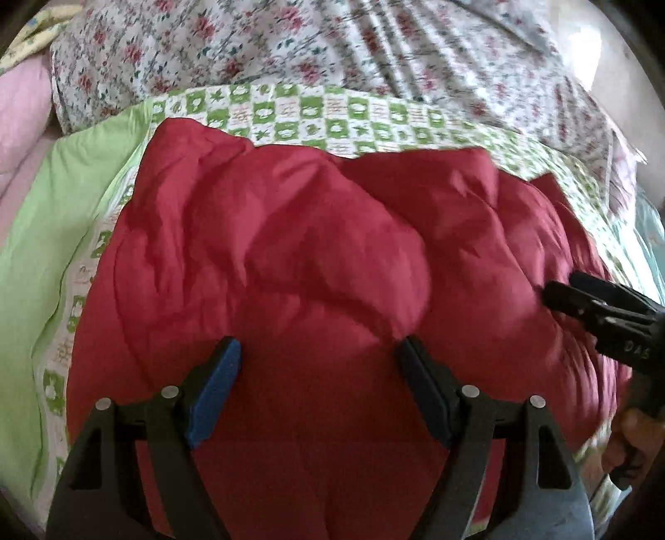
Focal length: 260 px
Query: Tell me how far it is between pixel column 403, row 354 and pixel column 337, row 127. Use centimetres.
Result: 37.1 centimetres
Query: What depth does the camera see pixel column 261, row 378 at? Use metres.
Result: 0.100 metres
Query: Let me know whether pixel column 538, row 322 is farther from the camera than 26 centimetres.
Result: no
